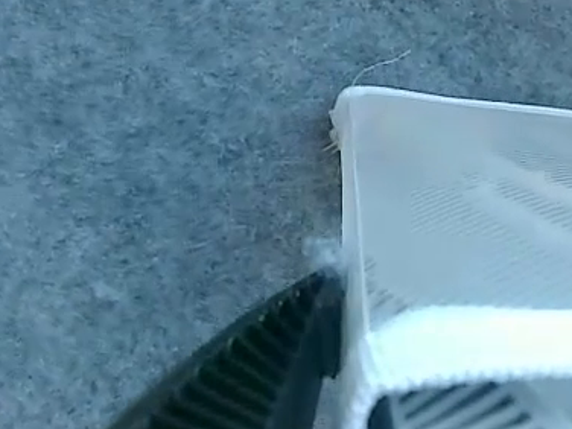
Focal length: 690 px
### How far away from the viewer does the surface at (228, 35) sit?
31.6 centimeters

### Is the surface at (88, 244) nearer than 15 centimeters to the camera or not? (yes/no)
no

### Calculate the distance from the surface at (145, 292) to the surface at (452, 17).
18.4 centimeters

